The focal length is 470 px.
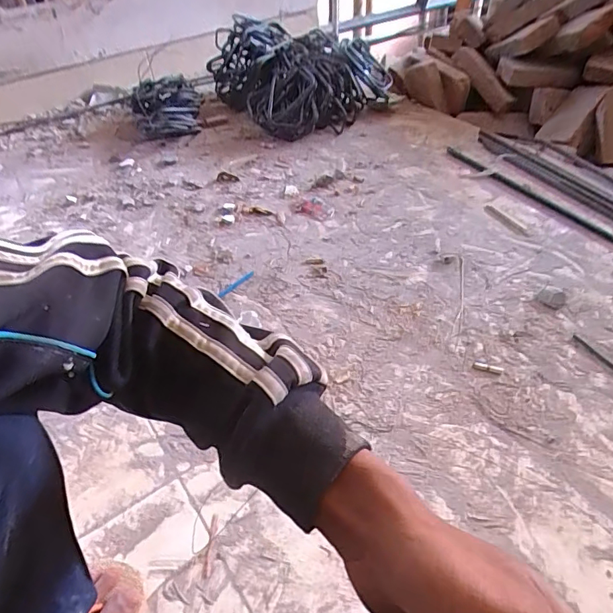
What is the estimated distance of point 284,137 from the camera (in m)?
1.09

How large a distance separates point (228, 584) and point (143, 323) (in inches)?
13.26

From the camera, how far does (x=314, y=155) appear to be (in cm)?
106.7

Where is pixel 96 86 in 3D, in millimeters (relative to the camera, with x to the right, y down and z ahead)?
(-541, -567, 1206)

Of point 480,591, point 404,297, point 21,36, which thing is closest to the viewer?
point 480,591

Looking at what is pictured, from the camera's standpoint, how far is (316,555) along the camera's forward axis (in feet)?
1.61

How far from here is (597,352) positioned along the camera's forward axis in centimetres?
65.1

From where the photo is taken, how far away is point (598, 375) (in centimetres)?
62.3

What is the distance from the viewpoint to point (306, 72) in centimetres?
102.1

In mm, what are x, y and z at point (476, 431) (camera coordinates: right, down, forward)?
(211, 155, 581)

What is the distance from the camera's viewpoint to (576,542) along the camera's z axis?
0.48m

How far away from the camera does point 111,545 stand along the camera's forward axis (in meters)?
0.51

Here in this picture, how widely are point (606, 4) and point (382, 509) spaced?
3.859ft

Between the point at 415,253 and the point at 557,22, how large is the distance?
68.0 centimetres

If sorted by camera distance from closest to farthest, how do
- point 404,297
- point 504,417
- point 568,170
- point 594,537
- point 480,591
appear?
point 480,591 < point 594,537 < point 504,417 < point 404,297 < point 568,170

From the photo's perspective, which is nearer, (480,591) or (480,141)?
(480,591)

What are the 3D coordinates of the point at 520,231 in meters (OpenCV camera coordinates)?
(0.390, -0.137, 0.853)

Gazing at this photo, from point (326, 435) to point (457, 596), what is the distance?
8.8cm

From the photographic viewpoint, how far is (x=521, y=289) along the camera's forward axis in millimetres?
746

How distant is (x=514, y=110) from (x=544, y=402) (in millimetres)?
881

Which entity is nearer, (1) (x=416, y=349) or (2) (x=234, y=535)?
(2) (x=234, y=535)

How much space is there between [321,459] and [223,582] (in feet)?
1.11

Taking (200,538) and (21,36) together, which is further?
(21,36)
